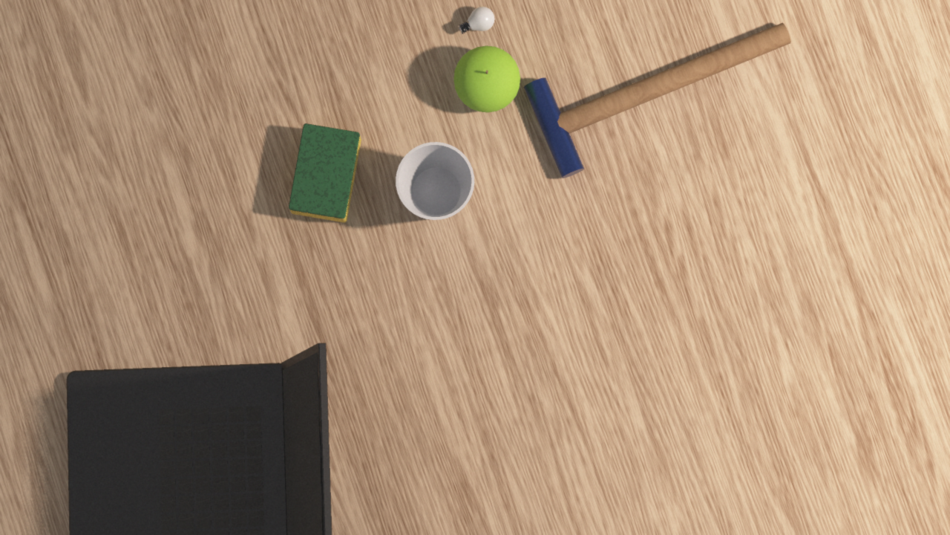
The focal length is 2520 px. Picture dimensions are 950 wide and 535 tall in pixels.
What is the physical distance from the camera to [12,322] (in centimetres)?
276.9

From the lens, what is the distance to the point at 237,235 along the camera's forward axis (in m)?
2.780

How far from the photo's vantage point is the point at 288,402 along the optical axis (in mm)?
2708

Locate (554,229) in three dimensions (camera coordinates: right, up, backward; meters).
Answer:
(0.088, 0.041, -2.779)

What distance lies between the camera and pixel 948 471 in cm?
274.5

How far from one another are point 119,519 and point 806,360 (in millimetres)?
769

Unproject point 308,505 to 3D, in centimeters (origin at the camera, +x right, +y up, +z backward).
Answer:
(-17.2, -24.6, -259.8)

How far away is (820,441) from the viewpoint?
108.24 inches

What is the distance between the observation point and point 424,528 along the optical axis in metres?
2.740

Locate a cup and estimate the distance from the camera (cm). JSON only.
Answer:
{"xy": [435, 180], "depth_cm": 278.2}

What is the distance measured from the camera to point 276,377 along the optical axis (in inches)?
108.20

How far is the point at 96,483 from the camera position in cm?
273.5

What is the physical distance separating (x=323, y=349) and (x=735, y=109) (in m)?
0.572

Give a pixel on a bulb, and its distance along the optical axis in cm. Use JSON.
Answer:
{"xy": [478, 21], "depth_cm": 278.2}

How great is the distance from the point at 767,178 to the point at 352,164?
1.506ft

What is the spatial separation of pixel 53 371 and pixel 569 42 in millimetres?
676
